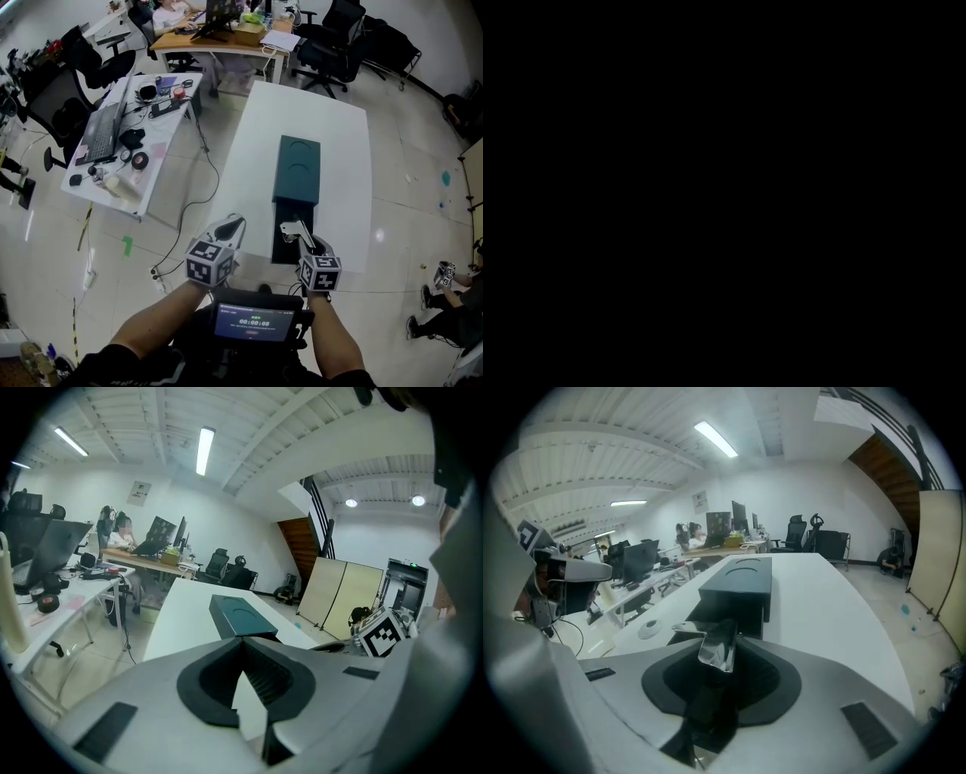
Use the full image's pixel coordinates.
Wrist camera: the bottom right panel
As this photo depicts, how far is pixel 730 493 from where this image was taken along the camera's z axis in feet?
9.453

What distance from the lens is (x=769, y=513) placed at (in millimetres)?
2782

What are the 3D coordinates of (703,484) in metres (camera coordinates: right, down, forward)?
(-0.605, -3.023, 2.940)

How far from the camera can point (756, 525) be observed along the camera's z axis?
7.998ft

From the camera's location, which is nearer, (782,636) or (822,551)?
(782,636)

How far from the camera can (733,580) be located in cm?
26.3

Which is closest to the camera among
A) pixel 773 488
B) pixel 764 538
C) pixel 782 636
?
pixel 782 636

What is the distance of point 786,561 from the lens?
55.5 cm

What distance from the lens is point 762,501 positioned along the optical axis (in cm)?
270.2

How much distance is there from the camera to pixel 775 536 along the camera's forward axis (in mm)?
2962

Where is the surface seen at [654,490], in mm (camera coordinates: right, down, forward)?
(-2618, -3484, 3344)

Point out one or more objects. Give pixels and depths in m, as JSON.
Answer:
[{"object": "container", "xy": [739, 580], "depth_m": 0.257}]

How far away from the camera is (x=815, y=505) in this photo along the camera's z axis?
7.178 feet

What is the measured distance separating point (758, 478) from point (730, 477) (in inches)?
31.18

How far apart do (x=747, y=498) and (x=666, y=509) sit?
312.9cm

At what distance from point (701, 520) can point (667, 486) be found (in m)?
1.989

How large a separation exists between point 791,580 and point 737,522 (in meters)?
1.406

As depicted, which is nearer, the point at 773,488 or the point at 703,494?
the point at 773,488
